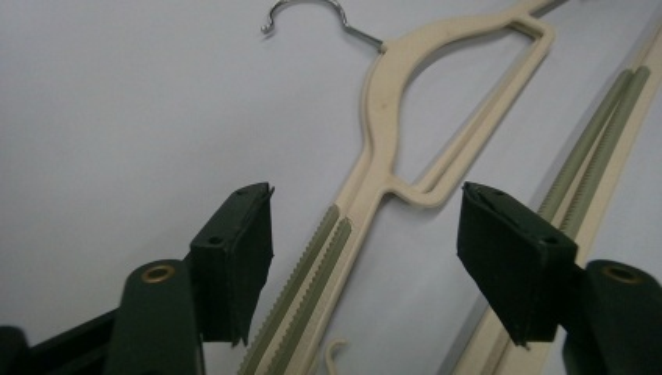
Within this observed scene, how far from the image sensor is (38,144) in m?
0.16

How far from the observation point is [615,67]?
20.0 centimetres

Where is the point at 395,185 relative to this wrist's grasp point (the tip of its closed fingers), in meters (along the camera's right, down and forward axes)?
(0.020, -0.009, 0.041)

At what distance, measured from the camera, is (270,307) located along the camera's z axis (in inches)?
5.12

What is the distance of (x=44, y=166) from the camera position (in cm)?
15.9

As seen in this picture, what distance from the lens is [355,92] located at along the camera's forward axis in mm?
186

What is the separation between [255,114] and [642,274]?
0.16 meters

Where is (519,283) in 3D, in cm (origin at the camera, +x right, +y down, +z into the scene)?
(4.1, 2.1, 7.3)

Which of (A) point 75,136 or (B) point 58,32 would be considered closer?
(A) point 75,136

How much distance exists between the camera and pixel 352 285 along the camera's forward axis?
0.445 feet

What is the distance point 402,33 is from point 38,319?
0.23 meters

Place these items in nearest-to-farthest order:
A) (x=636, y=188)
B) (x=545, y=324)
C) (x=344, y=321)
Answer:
(x=545, y=324) < (x=344, y=321) < (x=636, y=188)

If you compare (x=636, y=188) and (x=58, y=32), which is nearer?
(x=636, y=188)

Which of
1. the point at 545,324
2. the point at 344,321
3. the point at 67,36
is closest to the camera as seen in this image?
the point at 545,324

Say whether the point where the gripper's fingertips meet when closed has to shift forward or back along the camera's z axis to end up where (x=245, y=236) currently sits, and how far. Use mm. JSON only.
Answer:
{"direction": "back", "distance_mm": 37}

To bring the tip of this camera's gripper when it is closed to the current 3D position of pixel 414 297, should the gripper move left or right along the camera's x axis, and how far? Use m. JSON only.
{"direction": "right", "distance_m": 0.023}

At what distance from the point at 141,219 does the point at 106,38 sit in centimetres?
13.0

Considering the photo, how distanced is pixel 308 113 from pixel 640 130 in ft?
0.57

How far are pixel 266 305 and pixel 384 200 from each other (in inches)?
2.67

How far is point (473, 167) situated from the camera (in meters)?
0.16

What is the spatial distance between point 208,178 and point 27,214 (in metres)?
0.08

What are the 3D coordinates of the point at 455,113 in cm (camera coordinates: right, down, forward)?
(6.6, -4.0, 18.0)

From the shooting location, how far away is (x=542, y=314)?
0.230 feet

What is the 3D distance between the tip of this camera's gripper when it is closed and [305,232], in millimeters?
40

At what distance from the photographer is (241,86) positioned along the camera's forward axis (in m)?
0.19

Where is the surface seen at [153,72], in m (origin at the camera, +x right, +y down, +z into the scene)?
(-0.100, -0.065, 0.190)
